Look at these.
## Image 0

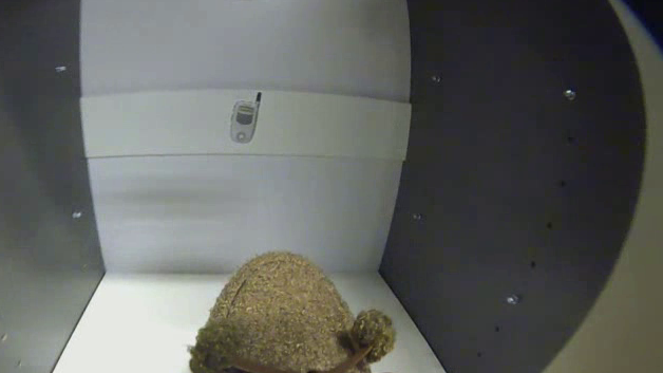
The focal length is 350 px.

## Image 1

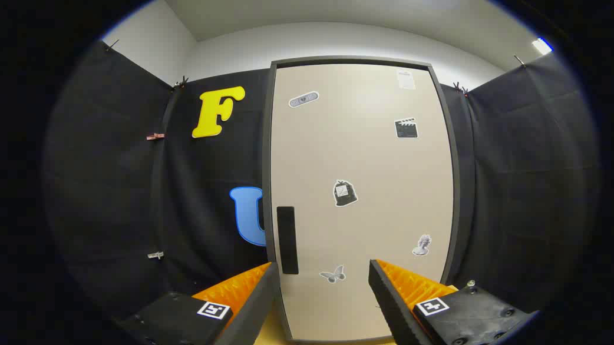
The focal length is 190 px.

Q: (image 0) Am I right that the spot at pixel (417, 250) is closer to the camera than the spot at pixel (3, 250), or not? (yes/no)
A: No.
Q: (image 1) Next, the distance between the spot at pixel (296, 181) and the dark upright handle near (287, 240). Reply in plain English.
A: The Euclidean distance from the spot at pixel (296, 181) to the dark upright handle near (287, 240) measures 13 centimetres.
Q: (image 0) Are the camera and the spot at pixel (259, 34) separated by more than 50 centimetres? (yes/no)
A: No.
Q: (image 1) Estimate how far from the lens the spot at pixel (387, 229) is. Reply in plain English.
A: Seen from the camera, the spot at pixel (387, 229) lies at a depth of 33 centimetres.
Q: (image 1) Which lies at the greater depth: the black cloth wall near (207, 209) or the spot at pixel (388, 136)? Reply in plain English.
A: Checking the black cloth wall near (207, 209) against the spot at pixel (388, 136), the farther from the camera turns out to be the black cloth wall near (207, 209).
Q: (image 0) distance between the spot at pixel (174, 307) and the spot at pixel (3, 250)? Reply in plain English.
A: The 3D distance between the spot at pixel (174, 307) and the spot at pixel (3, 250) comes to 18 centimetres.
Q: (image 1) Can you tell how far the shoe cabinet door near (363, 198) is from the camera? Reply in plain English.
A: The scene depth at the shoe cabinet door near (363, 198) is 34 centimetres.
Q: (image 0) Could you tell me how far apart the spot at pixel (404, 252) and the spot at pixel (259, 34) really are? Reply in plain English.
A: A string stretched from the spot at pixel (404, 252) to the spot at pixel (259, 34) would measure 30 centimetres.
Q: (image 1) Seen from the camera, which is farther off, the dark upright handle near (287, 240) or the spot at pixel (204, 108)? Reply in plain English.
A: For the dark upright handle near (287, 240) versus the spot at pixel (204, 108), the deeper object is the spot at pixel (204, 108).
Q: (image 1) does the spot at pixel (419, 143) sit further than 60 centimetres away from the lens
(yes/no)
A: No.
